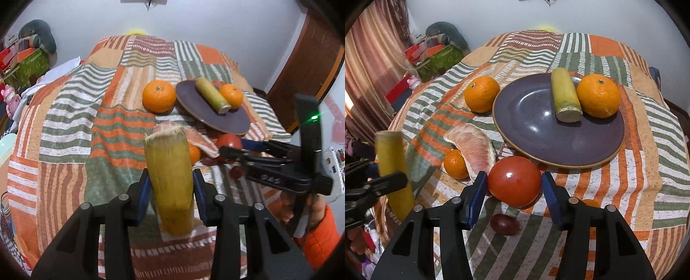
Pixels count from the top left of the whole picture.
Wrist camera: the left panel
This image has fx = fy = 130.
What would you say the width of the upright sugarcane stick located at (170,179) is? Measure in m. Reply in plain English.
Best guess: 0.032 m.
